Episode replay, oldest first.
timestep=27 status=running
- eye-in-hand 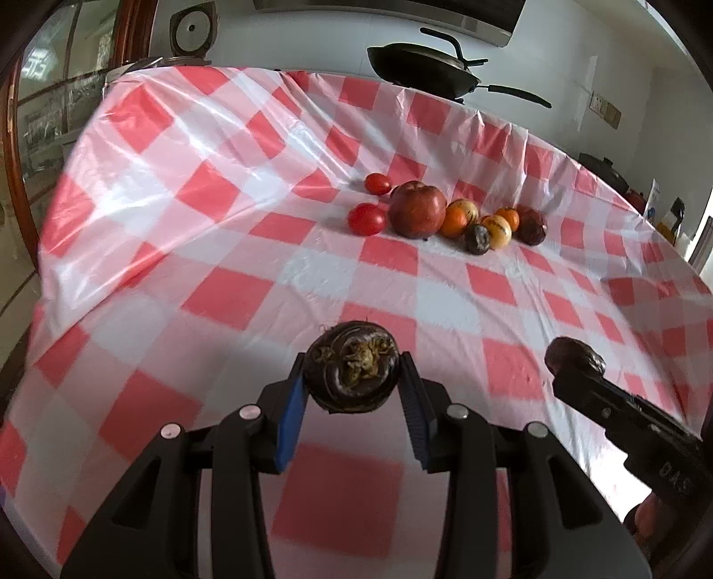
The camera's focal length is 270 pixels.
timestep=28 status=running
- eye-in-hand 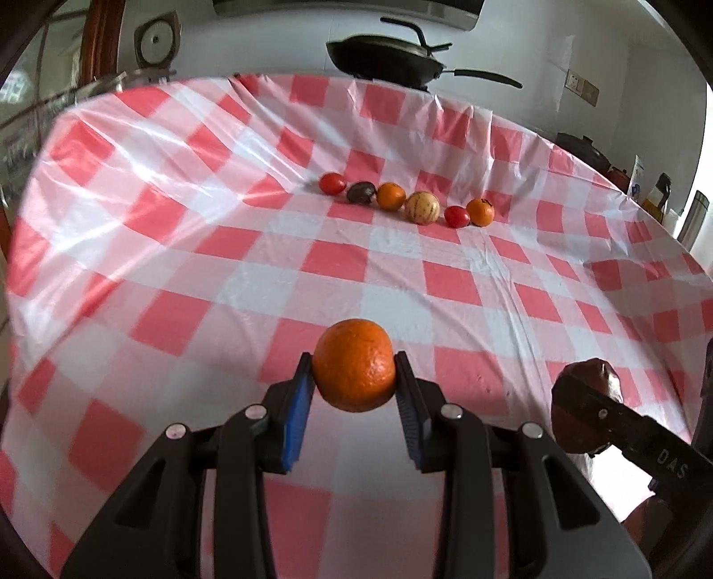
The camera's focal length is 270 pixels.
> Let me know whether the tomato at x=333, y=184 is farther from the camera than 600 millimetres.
Nope.
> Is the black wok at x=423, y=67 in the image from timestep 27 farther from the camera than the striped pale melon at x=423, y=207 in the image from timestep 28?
Yep.
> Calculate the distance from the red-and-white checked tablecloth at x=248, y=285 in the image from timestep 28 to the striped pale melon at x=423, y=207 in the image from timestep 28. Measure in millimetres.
222 millimetres.
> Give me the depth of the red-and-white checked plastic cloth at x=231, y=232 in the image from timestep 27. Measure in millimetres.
250 millimetres.
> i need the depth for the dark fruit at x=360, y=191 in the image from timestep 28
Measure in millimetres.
342 millimetres.
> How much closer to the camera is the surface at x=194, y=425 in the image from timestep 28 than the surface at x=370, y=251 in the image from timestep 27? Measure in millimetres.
143 millimetres.
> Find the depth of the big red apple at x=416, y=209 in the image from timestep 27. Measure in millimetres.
269 millimetres.
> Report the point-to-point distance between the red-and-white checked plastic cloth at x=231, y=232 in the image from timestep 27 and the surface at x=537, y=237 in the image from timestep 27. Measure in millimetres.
428 millimetres.
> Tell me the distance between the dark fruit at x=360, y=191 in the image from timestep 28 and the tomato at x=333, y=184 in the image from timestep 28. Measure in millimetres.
42 millimetres.
